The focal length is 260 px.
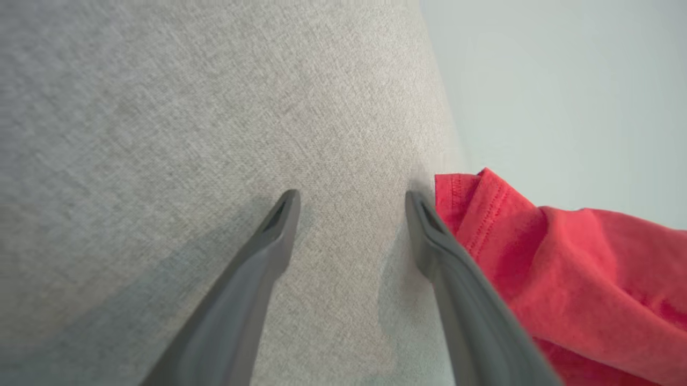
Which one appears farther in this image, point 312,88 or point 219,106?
point 312,88

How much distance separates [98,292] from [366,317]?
0.127m

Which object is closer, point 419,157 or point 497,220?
point 497,220

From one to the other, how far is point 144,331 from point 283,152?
7.8 cm

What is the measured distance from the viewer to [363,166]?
0.150 m

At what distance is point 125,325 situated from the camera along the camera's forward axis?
0.254ft

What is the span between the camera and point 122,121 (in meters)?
0.072

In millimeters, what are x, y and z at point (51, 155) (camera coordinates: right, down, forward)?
(-74, -8, 63)

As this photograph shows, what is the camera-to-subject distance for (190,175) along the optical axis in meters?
0.086

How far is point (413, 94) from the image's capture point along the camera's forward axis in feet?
0.691

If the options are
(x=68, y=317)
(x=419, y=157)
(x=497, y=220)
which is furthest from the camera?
(x=419, y=157)

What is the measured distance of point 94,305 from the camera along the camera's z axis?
0.237 feet

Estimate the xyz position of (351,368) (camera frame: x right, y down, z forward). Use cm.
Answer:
(0.5, 10.6, 15.0)

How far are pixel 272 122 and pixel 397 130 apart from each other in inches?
4.06

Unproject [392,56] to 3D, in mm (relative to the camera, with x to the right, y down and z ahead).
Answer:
(35, -92, 184)

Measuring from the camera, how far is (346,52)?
142 millimetres

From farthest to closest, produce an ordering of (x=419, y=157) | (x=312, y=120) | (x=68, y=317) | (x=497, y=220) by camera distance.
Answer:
1. (x=419, y=157)
2. (x=497, y=220)
3. (x=312, y=120)
4. (x=68, y=317)

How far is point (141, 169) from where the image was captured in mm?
76

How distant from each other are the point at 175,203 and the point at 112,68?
4.2cm

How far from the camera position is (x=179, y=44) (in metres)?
0.081

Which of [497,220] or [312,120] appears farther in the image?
[497,220]

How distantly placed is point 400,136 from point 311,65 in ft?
0.285

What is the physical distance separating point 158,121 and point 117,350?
2.84 inches
